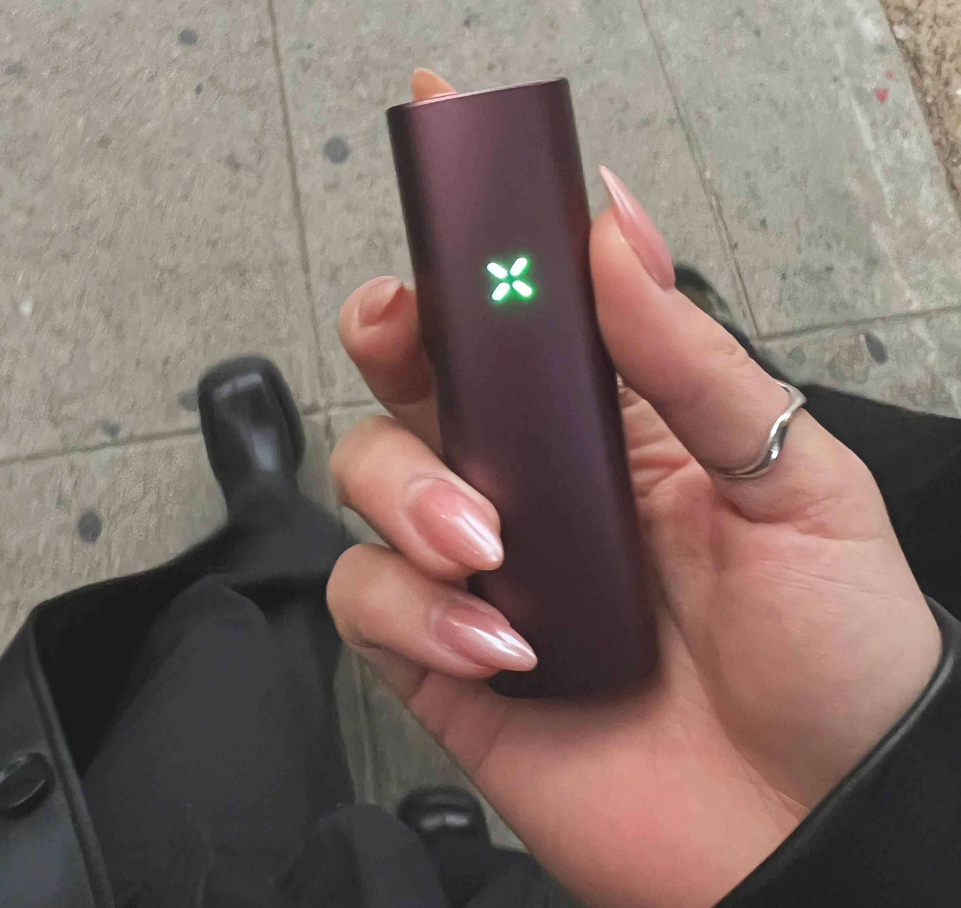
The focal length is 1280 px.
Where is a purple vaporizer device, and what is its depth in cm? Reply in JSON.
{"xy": [527, 372], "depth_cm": 20.5}
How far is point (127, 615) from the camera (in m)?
0.319
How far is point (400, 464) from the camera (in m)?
0.225
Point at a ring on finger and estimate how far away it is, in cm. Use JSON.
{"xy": [772, 440], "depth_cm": 21.3}
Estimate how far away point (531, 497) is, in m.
0.208
